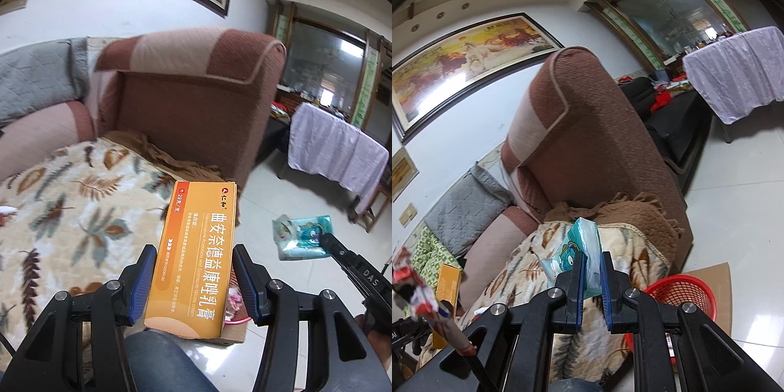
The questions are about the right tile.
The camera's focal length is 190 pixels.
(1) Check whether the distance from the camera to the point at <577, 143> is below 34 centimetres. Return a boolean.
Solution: false
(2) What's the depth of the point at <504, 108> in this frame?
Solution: 130.2 centimetres
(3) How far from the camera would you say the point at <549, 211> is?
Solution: 103.2 centimetres
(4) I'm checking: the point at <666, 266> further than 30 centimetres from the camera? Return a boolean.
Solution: true
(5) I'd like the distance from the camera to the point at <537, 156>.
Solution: 83.9 centimetres
